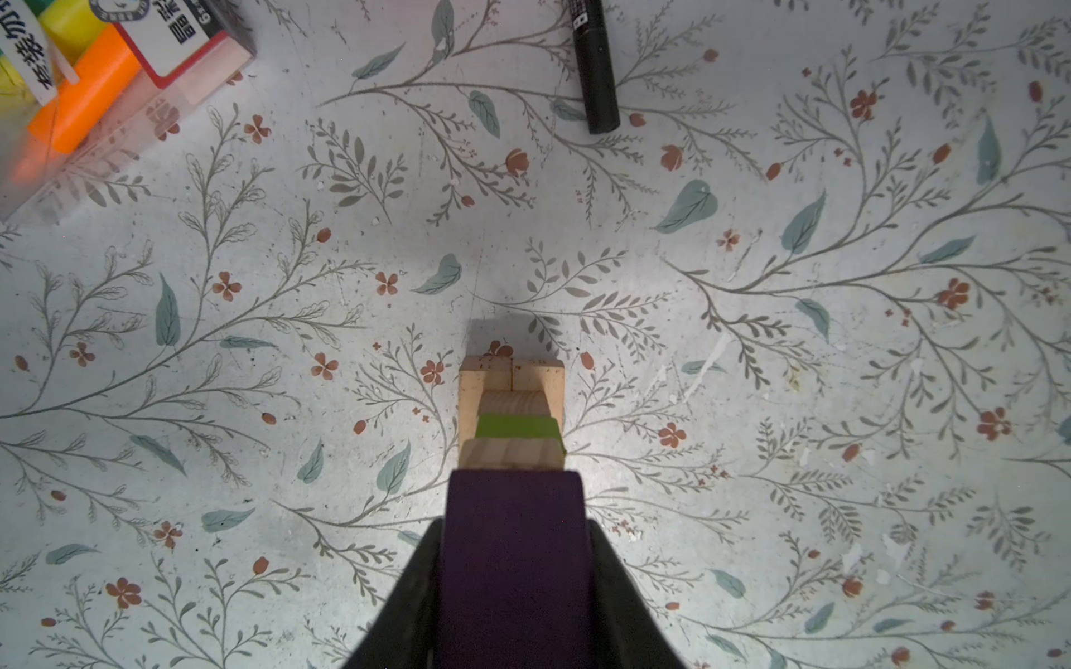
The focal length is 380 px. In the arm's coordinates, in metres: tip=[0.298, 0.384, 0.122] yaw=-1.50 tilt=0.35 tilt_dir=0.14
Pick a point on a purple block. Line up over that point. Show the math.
Purple block: pixel (515, 580)
Where the gripper would land: (512, 541)
Offset right in the image ≈ 0.001 m
Offset up in the image ≈ 0.006 m (measured parallel to the ground, though from here the point appears below the landing spot)
Image right, in the arm's axes = (cos(yaw), sin(yaw)) = (cos(-1.50), sin(-1.50)) = (0.071, -0.997)
Image up, in the arm's axes = (-sin(yaw), cos(yaw)) = (0.997, 0.071)
Move = offset right × image right + offset up × image up = 0.001 × (0.071, -0.997) + 0.006 × (0.997, 0.071) = (0.006, -0.001) m
Target = tip + move = (0.298, 0.384) + (0.006, -0.001) = (0.304, 0.383) m
Distance to move = √(0.006² + (-0.001)²) = 0.006 m
Lined up before the move (within 0.02 m)? 0.006 < 0.02, so yes
